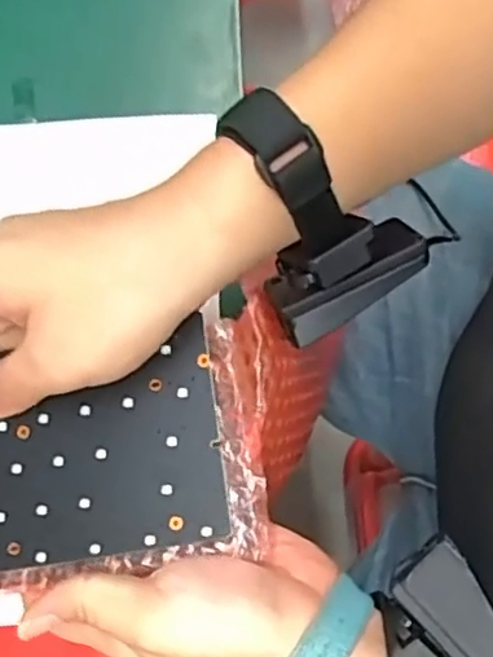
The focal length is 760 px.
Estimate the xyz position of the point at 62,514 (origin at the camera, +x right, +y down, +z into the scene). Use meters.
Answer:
(-0.076, 0.078, 0.316)

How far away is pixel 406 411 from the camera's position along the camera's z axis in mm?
514

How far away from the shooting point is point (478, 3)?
304 mm

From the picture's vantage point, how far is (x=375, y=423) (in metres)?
0.545

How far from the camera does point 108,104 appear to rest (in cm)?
42.1

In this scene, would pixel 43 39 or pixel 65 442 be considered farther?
pixel 43 39

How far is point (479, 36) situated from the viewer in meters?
0.307

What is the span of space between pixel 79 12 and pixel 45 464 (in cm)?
25.9

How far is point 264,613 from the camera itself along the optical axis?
0.270 metres

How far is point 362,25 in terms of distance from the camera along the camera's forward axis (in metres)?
0.312

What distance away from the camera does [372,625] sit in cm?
29.5

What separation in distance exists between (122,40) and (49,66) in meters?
0.041

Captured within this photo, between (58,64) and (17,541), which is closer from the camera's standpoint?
(17,541)

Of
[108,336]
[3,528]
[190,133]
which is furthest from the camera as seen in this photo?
[190,133]

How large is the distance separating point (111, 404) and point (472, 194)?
0.301 metres

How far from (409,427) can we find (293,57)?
32.46 inches

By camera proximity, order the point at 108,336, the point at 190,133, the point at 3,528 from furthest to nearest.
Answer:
the point at 190,133
the point at 3,528
the point at 108,336

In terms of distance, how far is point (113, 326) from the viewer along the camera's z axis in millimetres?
291

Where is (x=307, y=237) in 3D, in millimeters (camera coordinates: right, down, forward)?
(26, -36, 320)

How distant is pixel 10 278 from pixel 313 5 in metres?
1.033

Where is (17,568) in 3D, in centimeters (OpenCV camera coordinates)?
(-9.5, 10.1, 31.5)

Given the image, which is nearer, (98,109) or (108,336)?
(108,336)

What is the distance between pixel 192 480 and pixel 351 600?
0.268 feet
